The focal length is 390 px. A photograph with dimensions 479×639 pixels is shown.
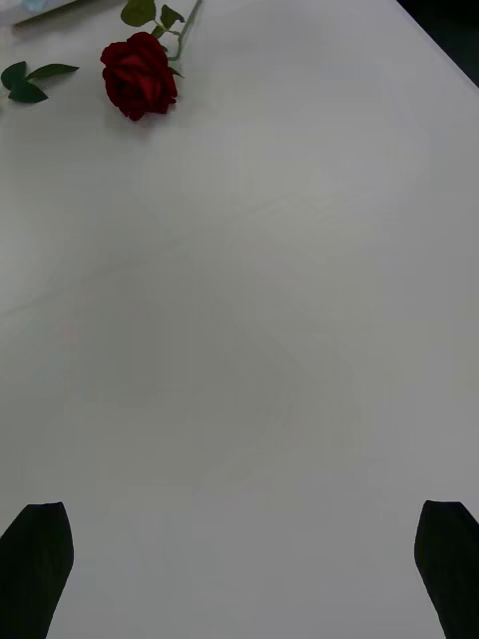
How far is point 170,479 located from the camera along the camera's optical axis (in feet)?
1.143

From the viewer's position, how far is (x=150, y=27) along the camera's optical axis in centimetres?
56.7

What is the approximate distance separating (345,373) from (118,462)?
0.225m

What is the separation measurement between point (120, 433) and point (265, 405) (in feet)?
0.458

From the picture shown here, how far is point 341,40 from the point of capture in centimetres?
51.1

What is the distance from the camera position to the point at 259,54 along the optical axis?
521 mm

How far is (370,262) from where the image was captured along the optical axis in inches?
15.57

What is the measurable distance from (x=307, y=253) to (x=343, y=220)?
0.180 ft

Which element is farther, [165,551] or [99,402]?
[99,402]

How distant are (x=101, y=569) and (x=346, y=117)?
535 millimetres

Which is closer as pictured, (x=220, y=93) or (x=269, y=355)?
(x=269, y=355)

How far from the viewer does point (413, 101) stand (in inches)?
18.10

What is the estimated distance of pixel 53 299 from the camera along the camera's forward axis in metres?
0.430

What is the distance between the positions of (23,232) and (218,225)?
0.238 meters

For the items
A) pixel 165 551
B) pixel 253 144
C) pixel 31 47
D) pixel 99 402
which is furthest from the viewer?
pixel 31 47

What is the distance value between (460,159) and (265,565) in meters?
0.449

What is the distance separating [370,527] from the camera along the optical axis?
315mm

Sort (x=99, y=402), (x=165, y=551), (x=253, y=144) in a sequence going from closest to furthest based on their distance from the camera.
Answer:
(x=165, y=551) → (x=99, y=402) → (x=253, y=144)

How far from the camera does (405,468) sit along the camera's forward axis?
0.327 m

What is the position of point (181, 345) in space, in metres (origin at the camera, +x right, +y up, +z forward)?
(-0.053, -0.025, 0.391)

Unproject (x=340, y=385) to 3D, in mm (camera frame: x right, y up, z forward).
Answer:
(97, -59, 357)

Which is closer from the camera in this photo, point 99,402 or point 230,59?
point 99,402

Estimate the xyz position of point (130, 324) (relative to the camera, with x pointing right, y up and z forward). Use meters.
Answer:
(-0.108, -0.004, 0.406)
